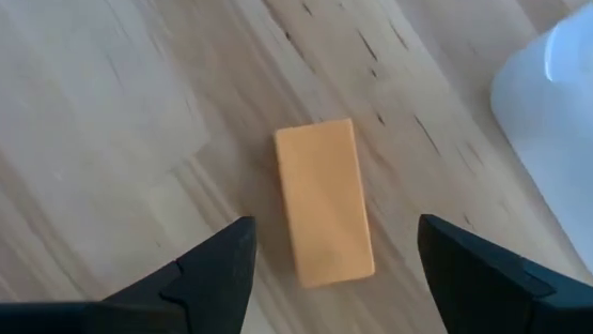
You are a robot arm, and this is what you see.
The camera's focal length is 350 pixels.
Can you tell how far the point at <497, 127> is from the camera? Answer: It's 15.4 centimeters away.
Give the 3D distance separating the point at <497, 127> and the point at <574, 164>. Answer: About 4.2 centimeters.
I'd like to know how much farther the point at <109, 150> is than the point at <559, 73> from where the camera is. Answer: 5.3 centimeters, approximately.
In three-dimensional space, how far apart are the point at <109, 150> and the point at <452, 111>? Answer: Estimated: 15.2 centimeters.
How much extra depth does the point at <487, 61> have over the point at <574, 164>? Answer: That's about 3.7 centimeters.
Please tell me the depth of the point at <236, 65> as seen from the camera. Answer: 15.1 centimeters.
How far off is the point at <487, 61> from the point at <559, 73>? Answer: Approximately 6.0 centimeters.
From the camera's point of view, is the point at <452, 111> more than 9 centimeters away? (Y/N) Answer: Y
